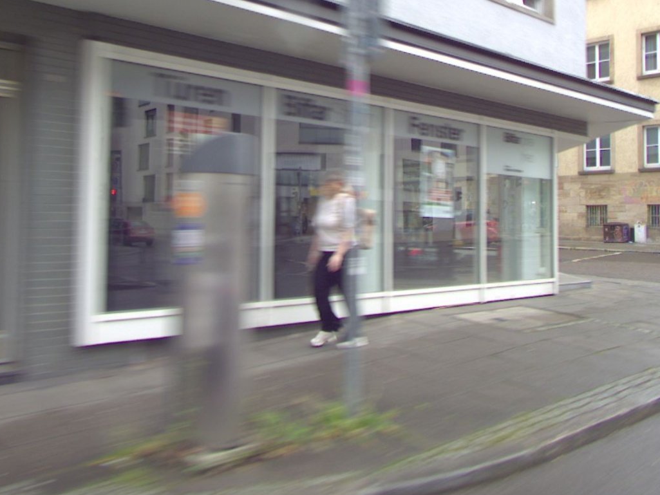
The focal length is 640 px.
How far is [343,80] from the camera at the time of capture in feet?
22.9

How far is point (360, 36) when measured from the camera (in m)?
4.21

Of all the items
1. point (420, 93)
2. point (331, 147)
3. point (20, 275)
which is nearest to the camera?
point (20, 275)

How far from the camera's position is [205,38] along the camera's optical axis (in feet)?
19.0

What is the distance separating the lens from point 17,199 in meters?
5.02

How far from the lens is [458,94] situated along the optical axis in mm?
8301

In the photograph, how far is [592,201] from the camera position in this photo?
28.9m

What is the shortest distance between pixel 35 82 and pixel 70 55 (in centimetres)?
38

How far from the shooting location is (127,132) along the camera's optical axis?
8.26 metres

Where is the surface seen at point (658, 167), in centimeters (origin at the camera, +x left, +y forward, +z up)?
(-1327, 2703, 320)

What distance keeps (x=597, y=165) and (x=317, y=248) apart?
25.6m

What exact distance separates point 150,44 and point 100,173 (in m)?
1.21

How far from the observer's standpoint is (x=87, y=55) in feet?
16.5

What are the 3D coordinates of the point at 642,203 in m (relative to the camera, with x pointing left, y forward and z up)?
(-12.85, 27.56, 1.79)

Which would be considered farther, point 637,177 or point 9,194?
point 637,177

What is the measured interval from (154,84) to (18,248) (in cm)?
175

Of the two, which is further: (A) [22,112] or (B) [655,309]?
(B) [655,309]

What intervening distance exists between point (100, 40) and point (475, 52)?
4.11 meters

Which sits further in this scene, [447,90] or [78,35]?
[447,90]

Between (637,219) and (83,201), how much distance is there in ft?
88.5

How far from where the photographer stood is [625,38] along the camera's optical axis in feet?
90.7

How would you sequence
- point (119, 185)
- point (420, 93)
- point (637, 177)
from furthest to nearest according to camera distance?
1. point (119, 185)
2. point (637, 177)
3. point (420, 93)

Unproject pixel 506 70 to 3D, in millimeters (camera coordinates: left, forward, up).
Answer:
(-2059, 7560, 2004)
